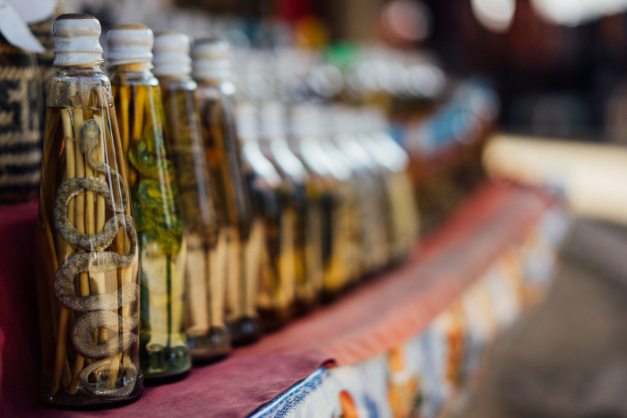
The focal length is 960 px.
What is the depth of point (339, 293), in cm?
103.7
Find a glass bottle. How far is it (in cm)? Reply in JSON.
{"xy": [87, 234], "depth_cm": 60.3}
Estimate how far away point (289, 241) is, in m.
0.917
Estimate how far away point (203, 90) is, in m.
0.758
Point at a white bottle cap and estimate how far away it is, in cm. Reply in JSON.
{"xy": [76, 39], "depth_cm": 59.4}
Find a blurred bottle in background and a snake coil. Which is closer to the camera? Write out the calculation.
Blurred bottle in background: at (227, 184), depth ≈ 76.8 cm
Snake coil: at (97, 264), depth ≈ 60.5 cm
Depths: 60.5 < 76.8
Closer to the camera: snake coil
